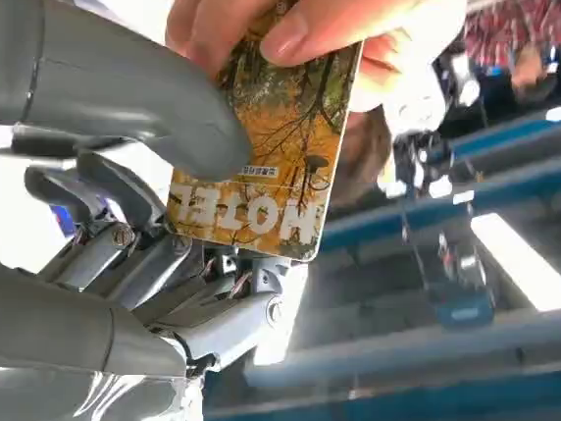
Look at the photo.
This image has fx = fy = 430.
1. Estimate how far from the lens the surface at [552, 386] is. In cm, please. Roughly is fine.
around 193 cm
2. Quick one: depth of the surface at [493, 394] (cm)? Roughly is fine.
around 199 cm
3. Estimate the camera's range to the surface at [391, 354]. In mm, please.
around 2414 mm
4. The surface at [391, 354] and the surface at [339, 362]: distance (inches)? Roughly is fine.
around 12 in
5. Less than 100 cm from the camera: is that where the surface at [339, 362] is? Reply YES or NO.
NO
